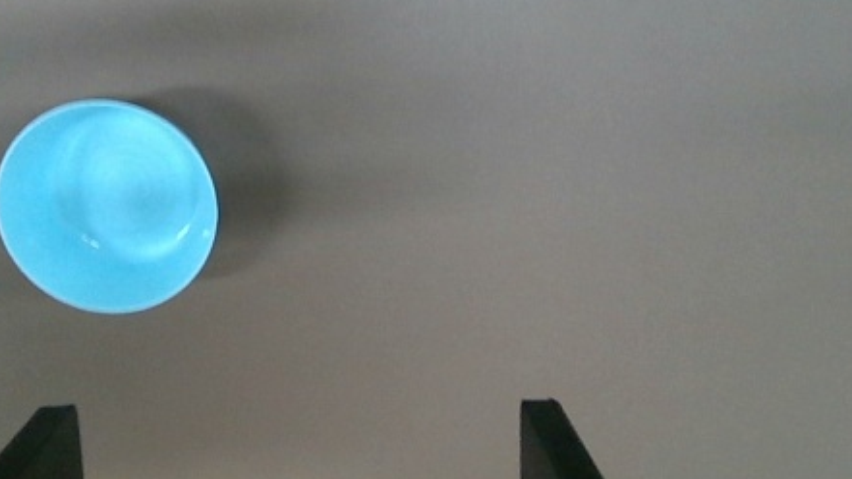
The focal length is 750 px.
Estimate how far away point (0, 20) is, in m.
0.424
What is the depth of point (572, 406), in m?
0.488
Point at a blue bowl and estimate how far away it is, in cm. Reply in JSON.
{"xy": [109, 207], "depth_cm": 44.7}
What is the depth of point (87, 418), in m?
0.485
